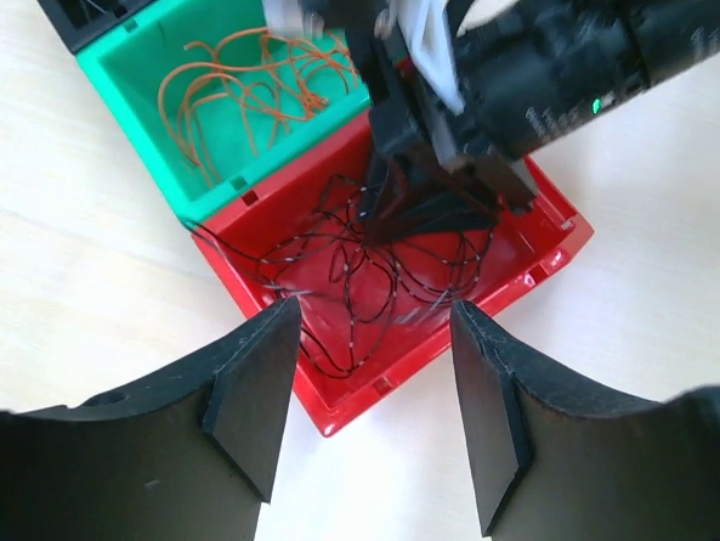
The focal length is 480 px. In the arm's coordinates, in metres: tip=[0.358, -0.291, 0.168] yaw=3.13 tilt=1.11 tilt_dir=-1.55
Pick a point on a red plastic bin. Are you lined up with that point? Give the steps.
Red plastic bin: at (532, 243)
Where the gripper would land, going straight down: (401, 335)
Offset right in the picture ≈ 0.082 m
Offset up in the picture ≈ 0.055 m
Picture right, in the arm's axes = (cos(yaw), sin(yaw)) = (cos(3.13), sin(3.13)) = (-1.000, 0.012)
Picture up, in the arm's axes = (-sin(yaw), cos(yaw)) = (-0.012, -1.000)
Move = offset right · picture right + offset up · picture up = 0.082 · (-1.000, 0.012) + 0.055 · (-0.012, -1.000) = (-0.083, -0.054) m
New position = tip + move = (0.358, -0.291) + (-0.083, -0.054) = (0.275, -0.345) m
Distance to move = √((-0.083)² + (-0.054)²) = 0.099 m
Lined up (within 0.02 m)? 0.099 ≥ 0.02, so no
